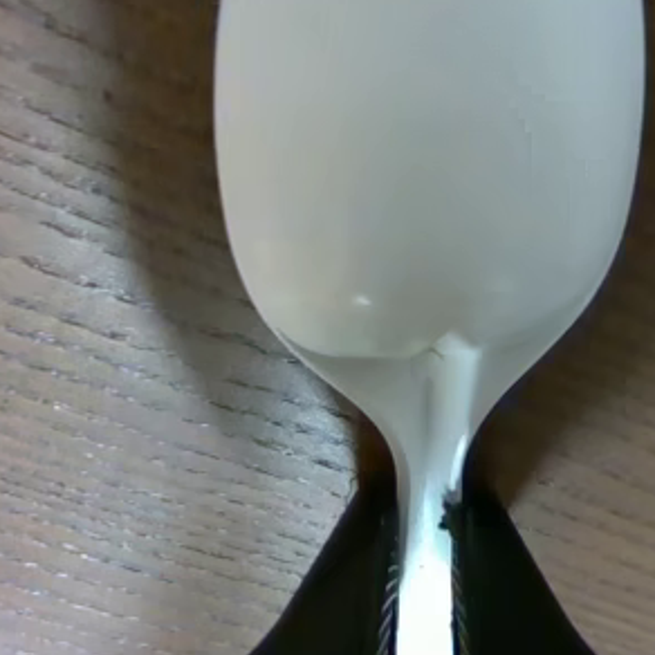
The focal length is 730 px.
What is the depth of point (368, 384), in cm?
7.7
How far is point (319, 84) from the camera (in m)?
0.062
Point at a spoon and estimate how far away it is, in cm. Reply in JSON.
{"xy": [434, 28], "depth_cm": 5.9}
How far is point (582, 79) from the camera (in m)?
0.062
